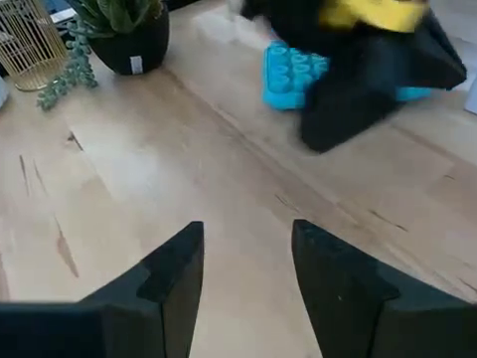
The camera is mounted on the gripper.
| the dark round pot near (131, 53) up/down from approach axis (gripper frame) | Up 6.1 cm |
| gripper lateral delta to the dark round pot | Left 11.4 cm |
| fingertips to the dark round pot along approach axis | 28.4 cm |
